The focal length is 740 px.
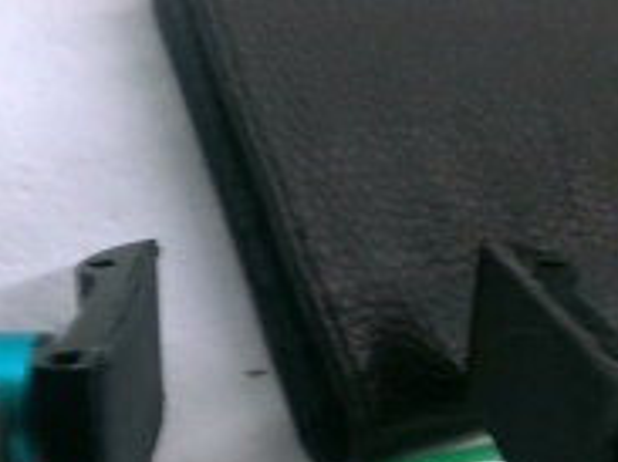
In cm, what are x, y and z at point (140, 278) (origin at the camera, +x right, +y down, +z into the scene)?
(-1.9, 0.5, 8.3)

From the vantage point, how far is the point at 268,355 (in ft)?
0.385

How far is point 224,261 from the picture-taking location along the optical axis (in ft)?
0.399

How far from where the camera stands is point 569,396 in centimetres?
7.6

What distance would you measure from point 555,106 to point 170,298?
0.086m

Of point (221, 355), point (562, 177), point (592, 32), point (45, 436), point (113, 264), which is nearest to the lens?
point (45, 436)

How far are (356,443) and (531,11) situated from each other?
0.103 meters

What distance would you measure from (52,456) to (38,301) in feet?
0.143

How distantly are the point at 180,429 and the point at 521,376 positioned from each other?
0.049 meters

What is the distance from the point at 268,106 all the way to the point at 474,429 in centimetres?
6.0

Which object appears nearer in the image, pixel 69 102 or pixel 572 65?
pixel 69 102

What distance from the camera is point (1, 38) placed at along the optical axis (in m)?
0.121

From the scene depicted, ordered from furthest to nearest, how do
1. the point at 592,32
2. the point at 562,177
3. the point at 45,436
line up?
1. the point at 592,32
2. the point at 562,177
3. the point at 45,436

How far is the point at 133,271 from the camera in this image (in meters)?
0.084

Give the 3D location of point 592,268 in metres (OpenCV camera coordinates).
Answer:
(0.050, 0.007, 0.135)

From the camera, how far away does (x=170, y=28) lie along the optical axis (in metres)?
0.133

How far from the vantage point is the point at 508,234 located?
5.07 inches

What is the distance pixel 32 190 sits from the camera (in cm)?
11.1

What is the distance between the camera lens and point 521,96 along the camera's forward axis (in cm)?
14.7

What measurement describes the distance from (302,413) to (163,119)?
5.6 cm

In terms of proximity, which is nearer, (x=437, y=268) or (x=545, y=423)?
(x=545, y=423)

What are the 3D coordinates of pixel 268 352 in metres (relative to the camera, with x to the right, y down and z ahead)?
(-0.007, 0.020, 0.118)

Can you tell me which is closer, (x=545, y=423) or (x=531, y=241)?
(x=545, y=423)
